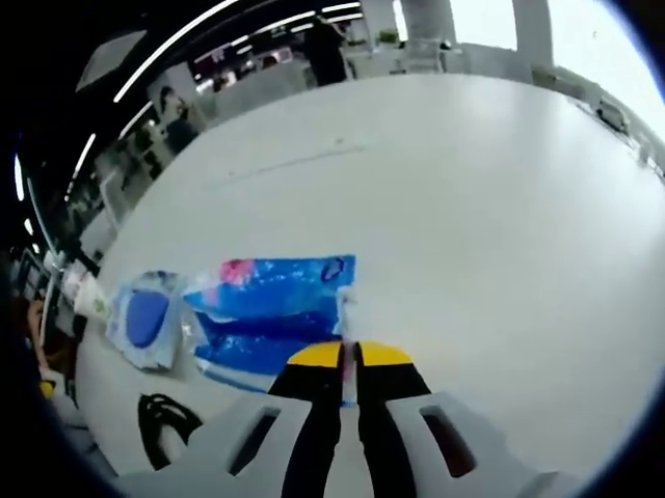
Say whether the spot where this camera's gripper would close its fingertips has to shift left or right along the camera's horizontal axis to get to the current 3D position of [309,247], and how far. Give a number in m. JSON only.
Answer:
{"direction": "left", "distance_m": 0.040}

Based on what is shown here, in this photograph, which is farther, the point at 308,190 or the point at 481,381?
the point at 308,190

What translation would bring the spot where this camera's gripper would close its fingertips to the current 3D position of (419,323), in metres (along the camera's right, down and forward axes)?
(0.038, -0.004, 0.001)

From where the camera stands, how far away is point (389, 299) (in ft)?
0.47

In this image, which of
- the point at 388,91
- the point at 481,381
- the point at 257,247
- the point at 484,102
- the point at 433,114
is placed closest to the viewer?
the point at 481,381

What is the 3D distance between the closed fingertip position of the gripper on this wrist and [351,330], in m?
0.01

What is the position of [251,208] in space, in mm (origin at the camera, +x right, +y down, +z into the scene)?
(-111, -43, 251)

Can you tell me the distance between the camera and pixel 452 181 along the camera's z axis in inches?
7.97

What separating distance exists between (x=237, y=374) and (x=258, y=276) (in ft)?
0.25

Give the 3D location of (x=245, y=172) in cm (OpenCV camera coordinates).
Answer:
(-15.9, -11.6, 32.3)

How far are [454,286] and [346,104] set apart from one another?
0.47m

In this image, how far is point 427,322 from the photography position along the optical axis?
12.8cm

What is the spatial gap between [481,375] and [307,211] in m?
0.21

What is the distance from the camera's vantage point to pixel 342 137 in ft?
1.04

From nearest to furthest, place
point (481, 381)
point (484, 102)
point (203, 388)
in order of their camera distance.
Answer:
1. point (481, 381)
2. point (203, 388)
3. point (484, 102)

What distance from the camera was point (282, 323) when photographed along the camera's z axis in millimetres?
124

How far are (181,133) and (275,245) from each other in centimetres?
358.8

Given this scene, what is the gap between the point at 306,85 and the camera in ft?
2.47

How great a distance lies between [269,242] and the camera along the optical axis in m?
0.21

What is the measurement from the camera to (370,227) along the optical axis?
188 mm

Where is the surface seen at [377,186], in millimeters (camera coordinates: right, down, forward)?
(36, -59, 221)

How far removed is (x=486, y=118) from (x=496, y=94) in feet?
0.85

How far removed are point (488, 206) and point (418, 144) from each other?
0.14 meters

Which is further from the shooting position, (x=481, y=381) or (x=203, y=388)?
(x=203, y=388)

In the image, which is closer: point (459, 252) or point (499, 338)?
point (499, 338)

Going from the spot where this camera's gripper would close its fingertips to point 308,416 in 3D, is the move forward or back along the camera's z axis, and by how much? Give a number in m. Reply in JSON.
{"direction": "back", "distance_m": 0.076}

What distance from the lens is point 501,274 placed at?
132 millimetres
